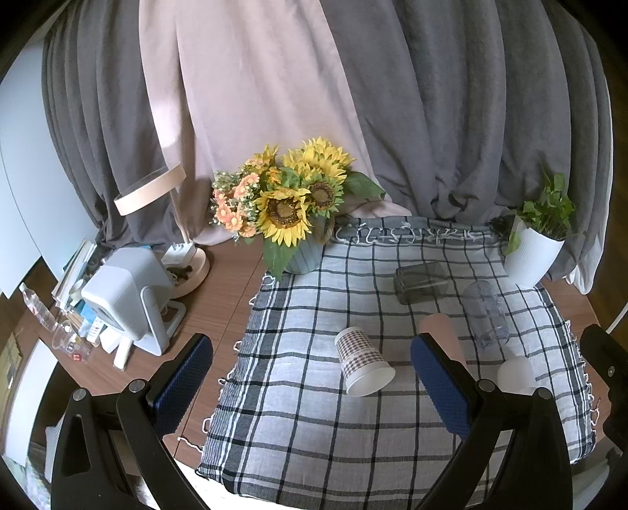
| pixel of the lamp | (157, 196) |
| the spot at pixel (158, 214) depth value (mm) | 712 |
